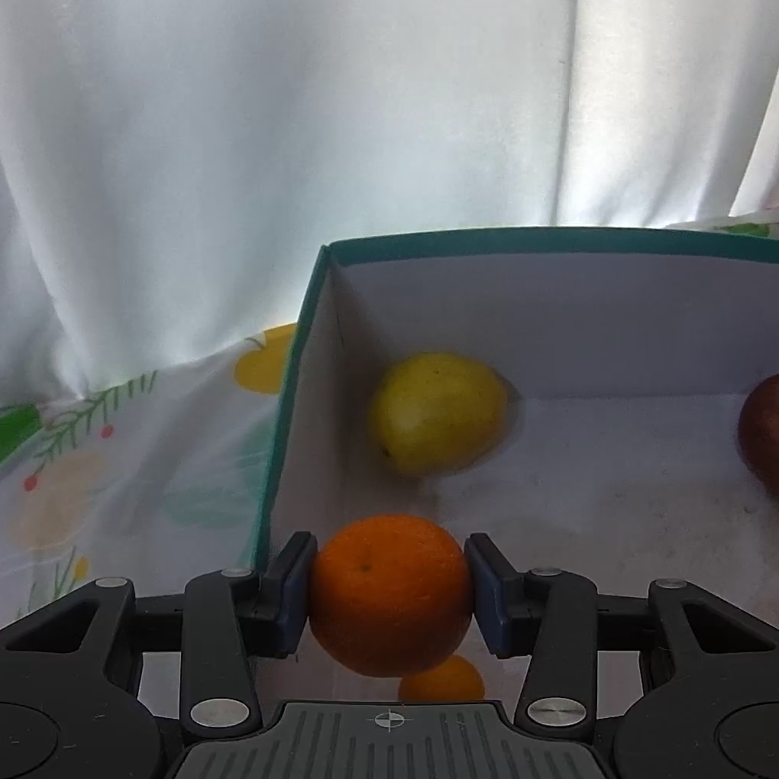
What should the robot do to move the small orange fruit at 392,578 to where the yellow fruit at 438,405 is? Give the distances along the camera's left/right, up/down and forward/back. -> Right 0.022 m, up 0.037 m and forward 0.129 m.
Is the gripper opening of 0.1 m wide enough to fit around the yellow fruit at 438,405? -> Yes.
